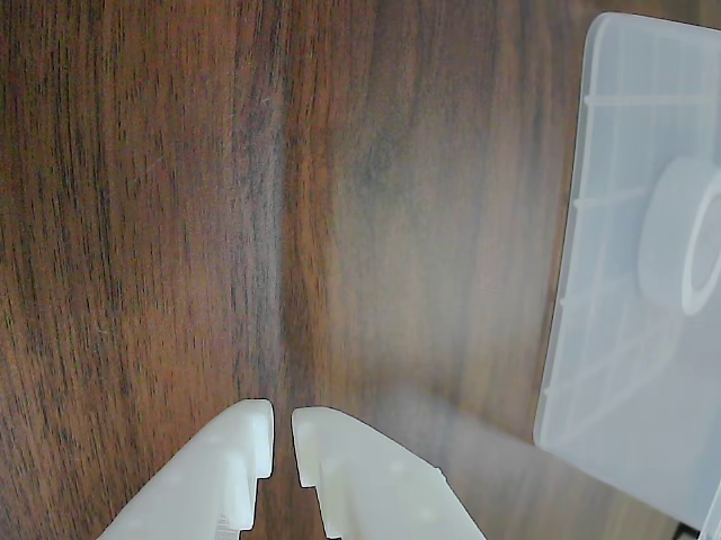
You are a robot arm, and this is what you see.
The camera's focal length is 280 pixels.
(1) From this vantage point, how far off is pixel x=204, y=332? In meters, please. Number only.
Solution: 0.119
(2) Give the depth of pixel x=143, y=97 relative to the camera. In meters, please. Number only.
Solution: 0.097
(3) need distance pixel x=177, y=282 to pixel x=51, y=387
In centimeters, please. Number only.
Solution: 5.8
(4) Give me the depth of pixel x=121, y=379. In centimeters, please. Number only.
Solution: 11.0
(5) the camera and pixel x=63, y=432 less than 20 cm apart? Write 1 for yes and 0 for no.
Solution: 1
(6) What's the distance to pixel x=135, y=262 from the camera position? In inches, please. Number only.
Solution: 4.1
